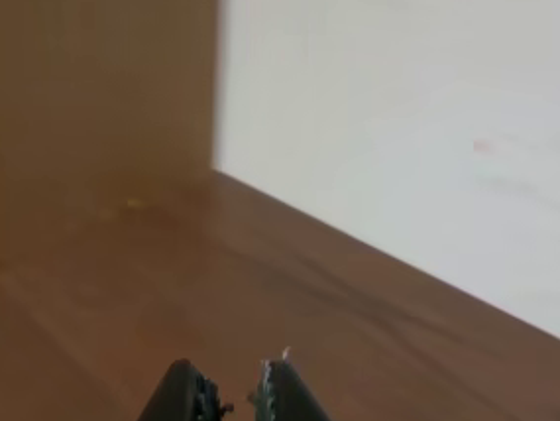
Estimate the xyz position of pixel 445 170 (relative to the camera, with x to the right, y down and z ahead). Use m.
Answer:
(0.172, -0.043, 0.687)

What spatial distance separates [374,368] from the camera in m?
0.613

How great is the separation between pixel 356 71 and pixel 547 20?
0.205m

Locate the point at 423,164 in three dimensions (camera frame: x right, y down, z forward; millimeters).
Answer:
(153, -51, 699)

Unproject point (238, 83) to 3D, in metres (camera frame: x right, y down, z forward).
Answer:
(-0.055, -0.166, 0.826)

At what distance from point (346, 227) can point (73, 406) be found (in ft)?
1.288

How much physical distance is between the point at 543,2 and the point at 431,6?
4.14 inches

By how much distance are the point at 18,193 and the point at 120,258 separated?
5.15 inches

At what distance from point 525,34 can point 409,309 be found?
29.7 cm

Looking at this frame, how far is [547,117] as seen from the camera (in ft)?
1.983

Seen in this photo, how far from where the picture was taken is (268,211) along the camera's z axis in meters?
0.827

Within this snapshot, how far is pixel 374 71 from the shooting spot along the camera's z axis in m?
0.700

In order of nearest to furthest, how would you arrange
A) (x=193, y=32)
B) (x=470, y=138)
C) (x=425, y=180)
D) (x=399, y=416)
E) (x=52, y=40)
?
(x=399, y=416) < (x=52, y=40) < (x=470, y=138) < (x=425, y=180) < (x=193, y=32)

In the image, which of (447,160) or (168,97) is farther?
(168,97)

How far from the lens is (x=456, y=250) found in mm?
708

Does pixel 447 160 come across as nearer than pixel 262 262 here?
Yes

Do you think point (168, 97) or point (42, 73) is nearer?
point (42, 73)

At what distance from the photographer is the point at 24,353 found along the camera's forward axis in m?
0.569

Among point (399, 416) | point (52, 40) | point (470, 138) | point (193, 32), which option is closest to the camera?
point (399, 416)

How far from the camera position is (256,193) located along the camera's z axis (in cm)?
86.3

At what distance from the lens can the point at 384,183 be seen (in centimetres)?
73.7

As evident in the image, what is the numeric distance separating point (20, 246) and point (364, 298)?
37.8 cm

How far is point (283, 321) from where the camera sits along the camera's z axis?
0.653m
